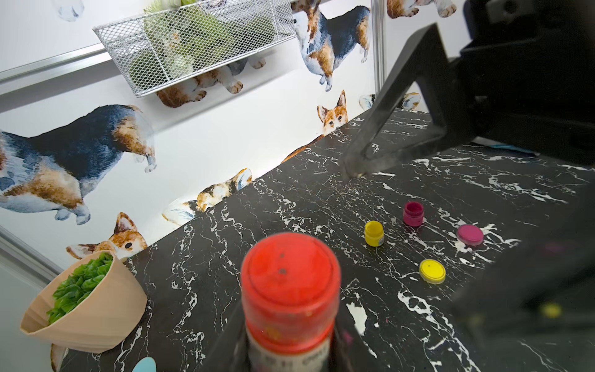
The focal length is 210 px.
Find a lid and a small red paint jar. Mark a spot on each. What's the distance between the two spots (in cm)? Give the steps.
Lid: pixel (432, 272), depth ≈ 31.7 cm
Small red paint jar: pixel (414, 208), depth ≈ 39.4 cm
Difference across the image ≈ 8.3 cm
Depth difference = 39.4 - 31.7 = 7.7 cm
Total distance = √(difference across the image² + depth difference²) = √(8.3² + 7.7²) = 11.3 cm
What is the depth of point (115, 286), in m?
0.358
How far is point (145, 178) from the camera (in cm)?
56.5
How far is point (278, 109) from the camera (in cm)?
70.2
